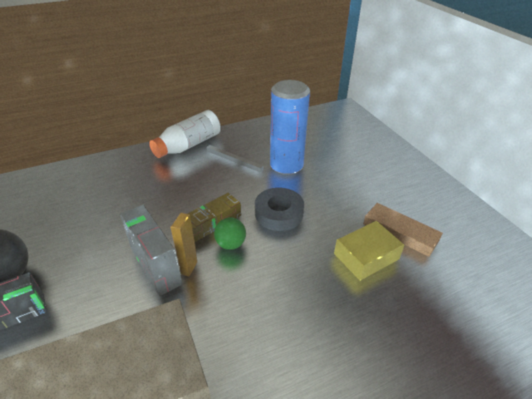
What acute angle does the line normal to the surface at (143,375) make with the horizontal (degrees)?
90°

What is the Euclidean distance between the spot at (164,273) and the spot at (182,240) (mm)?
42 millimetres

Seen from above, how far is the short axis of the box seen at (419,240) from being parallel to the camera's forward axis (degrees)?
39°

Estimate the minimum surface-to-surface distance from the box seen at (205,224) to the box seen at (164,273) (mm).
39 millimetres

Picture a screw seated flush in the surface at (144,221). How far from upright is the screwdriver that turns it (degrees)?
0°

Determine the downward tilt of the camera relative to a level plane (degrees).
41°

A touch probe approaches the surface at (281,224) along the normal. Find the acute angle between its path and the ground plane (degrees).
1°

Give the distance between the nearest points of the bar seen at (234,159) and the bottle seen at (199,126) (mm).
15 millimetres

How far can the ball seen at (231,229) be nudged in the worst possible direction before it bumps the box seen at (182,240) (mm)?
29 millimetres

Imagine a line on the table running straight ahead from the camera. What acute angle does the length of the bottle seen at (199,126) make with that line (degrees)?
44°

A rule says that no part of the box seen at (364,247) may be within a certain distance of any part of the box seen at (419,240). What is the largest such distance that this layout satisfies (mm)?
10 millimetres

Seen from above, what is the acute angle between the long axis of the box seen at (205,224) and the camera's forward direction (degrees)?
49°

